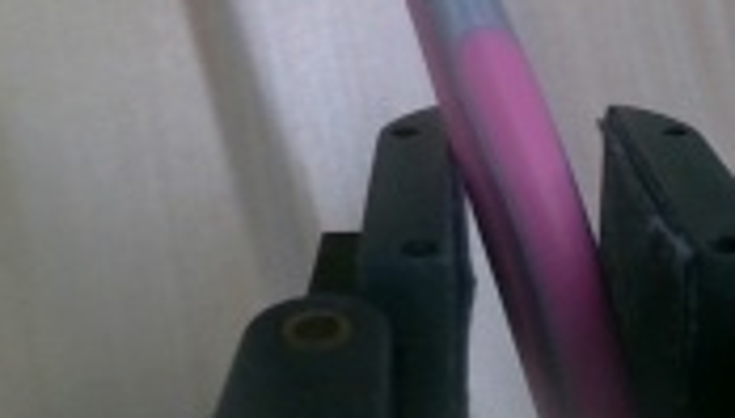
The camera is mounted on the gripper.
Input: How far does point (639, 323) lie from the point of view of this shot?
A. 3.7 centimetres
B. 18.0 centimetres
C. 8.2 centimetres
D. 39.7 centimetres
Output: C
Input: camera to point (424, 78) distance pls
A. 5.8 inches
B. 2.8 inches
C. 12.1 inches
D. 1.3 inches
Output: A
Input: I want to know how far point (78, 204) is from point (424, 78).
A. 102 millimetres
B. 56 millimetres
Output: B
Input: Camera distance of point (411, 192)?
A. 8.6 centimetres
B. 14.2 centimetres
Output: A
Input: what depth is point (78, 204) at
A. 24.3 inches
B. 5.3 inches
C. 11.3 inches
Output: B
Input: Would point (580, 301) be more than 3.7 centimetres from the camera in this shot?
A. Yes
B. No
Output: A
